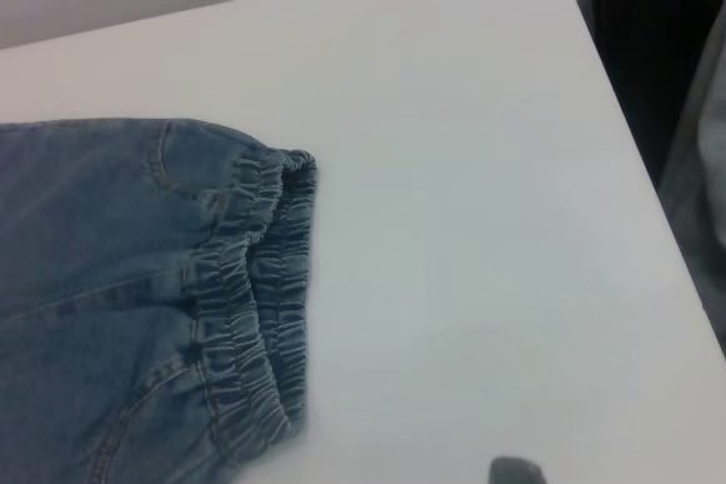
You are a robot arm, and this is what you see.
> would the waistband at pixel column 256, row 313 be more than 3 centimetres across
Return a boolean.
True
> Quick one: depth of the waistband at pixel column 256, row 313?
0.473 metres
